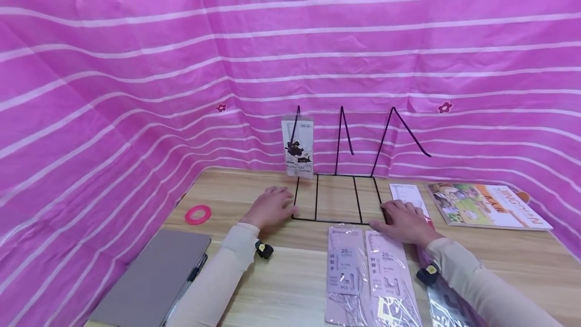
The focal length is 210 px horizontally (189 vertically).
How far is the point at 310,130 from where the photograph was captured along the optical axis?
534 millimetres

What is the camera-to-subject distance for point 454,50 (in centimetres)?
44.4

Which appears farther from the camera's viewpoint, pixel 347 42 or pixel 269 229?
pixel 269 229

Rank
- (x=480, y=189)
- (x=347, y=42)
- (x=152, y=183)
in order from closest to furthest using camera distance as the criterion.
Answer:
1. (x=347, y=42)
2. (x=152, y=183)
3. (x=480, y=189)

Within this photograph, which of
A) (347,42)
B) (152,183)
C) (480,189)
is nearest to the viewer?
(347,42)

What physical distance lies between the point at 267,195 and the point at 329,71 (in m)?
0.372

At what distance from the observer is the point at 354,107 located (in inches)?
21.85

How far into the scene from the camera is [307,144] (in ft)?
1.843

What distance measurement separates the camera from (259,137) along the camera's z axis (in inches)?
25.65

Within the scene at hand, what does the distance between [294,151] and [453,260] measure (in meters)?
0.418

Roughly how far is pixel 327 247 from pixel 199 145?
0.482 meters

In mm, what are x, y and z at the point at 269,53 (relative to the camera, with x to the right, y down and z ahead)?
(-54, -277, 481)

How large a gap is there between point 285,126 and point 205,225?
0.361 meters

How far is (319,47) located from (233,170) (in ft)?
1.657

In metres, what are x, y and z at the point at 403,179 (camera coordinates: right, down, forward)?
(0.361, 0.059, 0.692)

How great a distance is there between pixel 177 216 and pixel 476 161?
0.904m

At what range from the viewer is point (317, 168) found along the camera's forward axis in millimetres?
726

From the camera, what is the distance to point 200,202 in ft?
2.337

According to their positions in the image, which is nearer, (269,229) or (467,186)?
(269,229)

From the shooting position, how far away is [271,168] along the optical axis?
0.736 meters

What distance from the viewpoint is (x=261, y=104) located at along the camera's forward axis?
55.1cm

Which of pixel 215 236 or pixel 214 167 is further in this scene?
pixel 214 167

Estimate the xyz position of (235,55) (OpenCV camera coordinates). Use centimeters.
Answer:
(-13.3, -27.5, 48.6)
